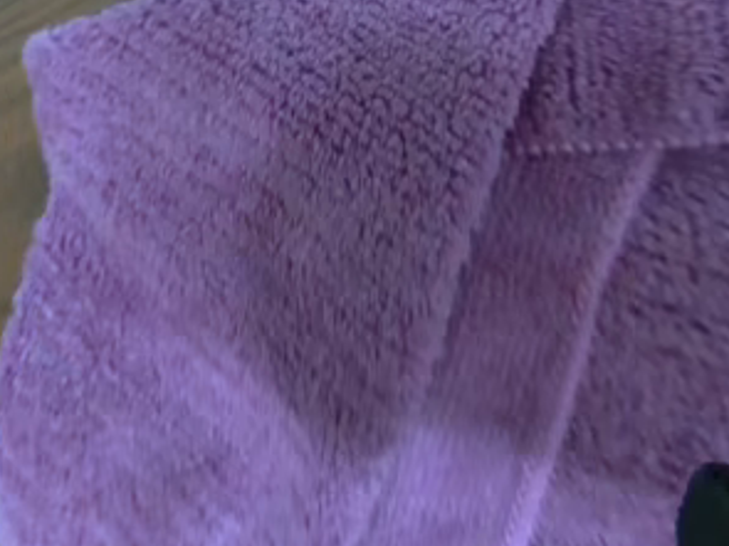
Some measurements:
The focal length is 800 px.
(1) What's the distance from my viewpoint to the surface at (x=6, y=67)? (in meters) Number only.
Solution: 0.252
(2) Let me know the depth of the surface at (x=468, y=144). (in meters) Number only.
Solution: 0.131
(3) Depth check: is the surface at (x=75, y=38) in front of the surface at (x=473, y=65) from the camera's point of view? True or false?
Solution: false
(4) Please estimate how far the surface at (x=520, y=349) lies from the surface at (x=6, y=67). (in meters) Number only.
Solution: 0.199
